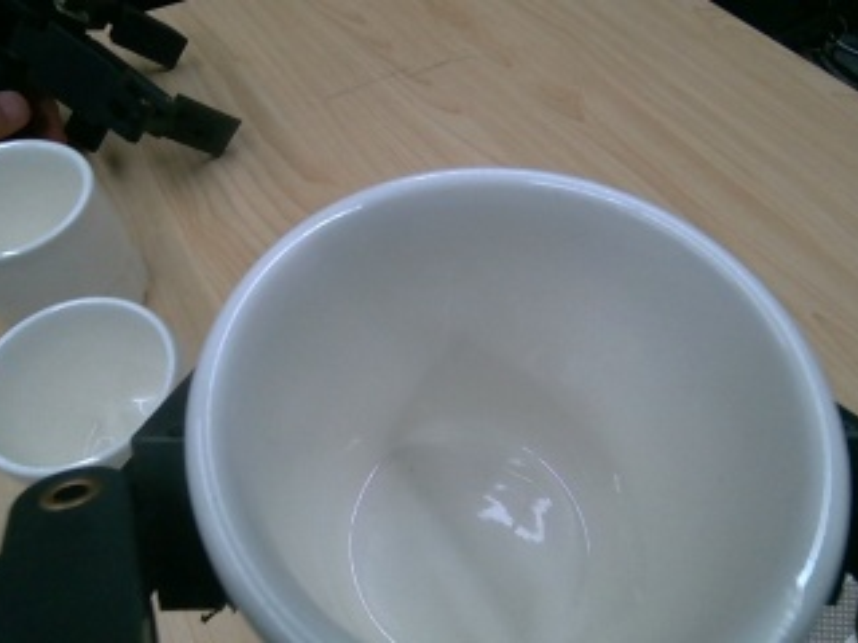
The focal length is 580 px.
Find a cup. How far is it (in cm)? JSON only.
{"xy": [518, 413], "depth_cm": 11.2}
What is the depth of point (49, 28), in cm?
25.5
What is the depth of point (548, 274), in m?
0.094
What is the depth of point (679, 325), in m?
0.086
